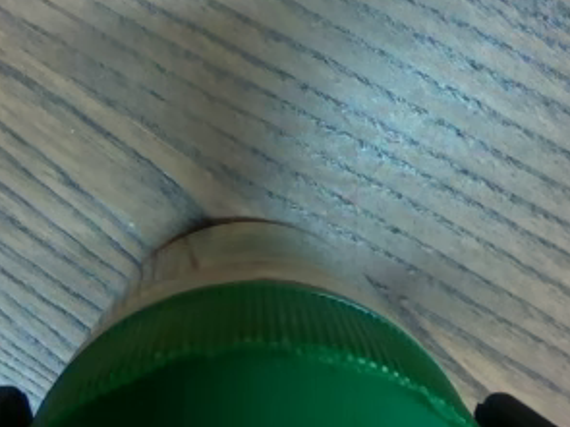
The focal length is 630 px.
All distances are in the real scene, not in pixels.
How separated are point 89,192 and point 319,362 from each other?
9.6 cm

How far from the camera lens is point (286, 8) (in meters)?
0.143

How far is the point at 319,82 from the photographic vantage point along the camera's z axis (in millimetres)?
146

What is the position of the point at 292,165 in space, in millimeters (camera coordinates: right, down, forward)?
(2, -11, 148)

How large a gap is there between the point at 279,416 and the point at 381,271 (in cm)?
9.0

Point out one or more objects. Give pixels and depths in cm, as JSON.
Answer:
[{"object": "bottle", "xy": [261, 408], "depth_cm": 6.6}]

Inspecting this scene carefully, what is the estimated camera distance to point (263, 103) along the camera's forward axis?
146mm

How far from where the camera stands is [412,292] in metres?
0.154

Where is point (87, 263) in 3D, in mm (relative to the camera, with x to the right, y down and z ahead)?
(-47, 12, 148)

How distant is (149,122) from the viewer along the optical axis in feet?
0.474

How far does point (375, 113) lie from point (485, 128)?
2.7 centimetres

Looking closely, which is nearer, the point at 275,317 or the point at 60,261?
the point at 275,317

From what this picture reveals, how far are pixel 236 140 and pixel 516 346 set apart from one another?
0.085 m

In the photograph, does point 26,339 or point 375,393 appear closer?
point 375,393

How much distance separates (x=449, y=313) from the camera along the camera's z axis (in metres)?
0.155

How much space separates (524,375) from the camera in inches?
6.25

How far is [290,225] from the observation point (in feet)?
0.491
